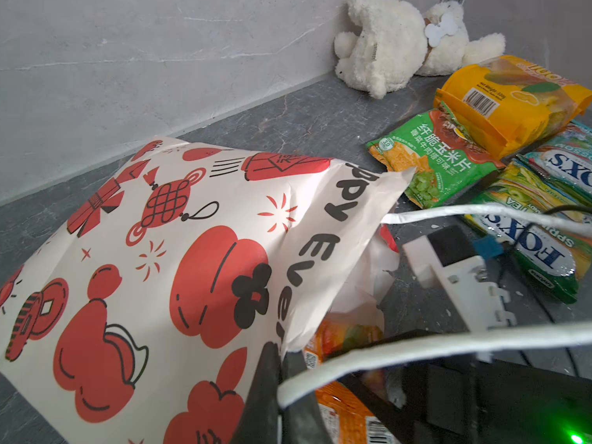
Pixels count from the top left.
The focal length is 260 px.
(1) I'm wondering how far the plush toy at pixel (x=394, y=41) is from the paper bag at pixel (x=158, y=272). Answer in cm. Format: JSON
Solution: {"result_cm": 46.3}
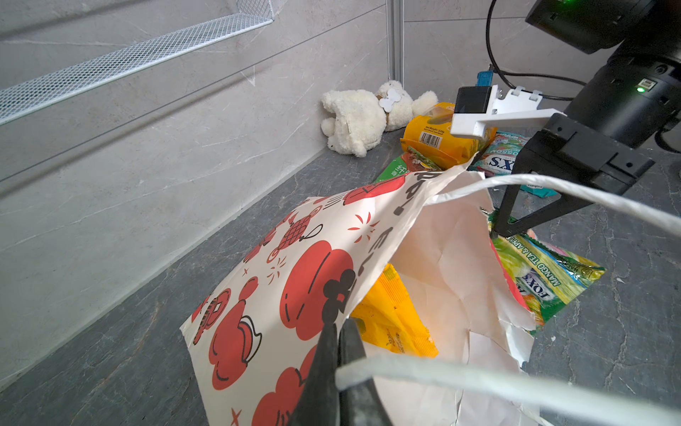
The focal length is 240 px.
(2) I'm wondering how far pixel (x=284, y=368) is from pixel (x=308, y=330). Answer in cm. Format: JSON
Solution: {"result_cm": 1.9}
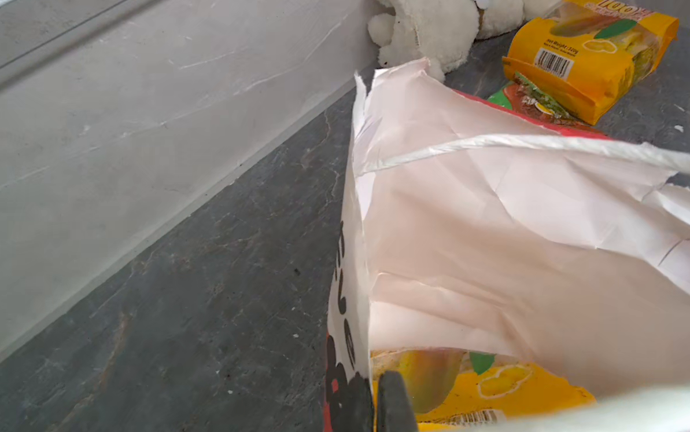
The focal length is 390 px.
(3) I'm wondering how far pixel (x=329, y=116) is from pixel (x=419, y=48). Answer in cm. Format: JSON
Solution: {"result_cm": 15.4}
